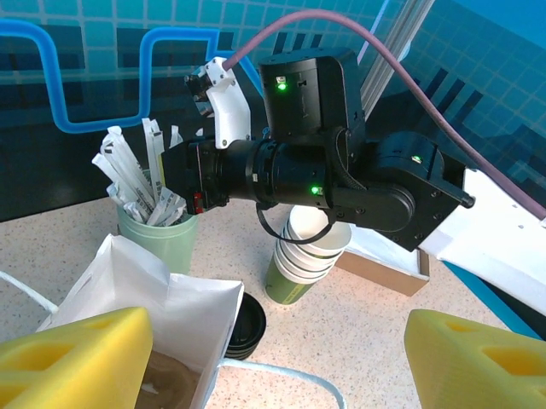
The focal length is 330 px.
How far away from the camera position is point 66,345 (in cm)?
7.0

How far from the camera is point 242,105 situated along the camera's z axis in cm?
31.3

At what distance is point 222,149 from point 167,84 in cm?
27.3

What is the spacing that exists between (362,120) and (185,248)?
0.986 ft

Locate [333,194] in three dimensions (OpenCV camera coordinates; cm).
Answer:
(4.5, -0.7, 24.6)

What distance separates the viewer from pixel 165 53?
47.3 centimetres

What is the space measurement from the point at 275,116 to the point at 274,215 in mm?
444

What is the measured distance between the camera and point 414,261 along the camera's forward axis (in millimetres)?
646

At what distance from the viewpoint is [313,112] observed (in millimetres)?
234

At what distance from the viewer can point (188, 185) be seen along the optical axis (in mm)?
302

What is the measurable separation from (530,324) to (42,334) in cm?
86.7

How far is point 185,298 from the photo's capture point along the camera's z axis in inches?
10.15

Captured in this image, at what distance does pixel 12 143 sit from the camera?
435 mm

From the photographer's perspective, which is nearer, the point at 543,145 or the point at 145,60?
the point at 145,60

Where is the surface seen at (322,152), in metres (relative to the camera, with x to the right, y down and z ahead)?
(0.038, -0.039, 0.255)

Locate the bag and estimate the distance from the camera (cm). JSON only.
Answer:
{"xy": [145, 289], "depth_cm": 25.9}

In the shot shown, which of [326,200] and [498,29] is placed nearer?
[326,200]

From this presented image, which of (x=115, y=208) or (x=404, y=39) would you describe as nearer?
(x=115, y=208)
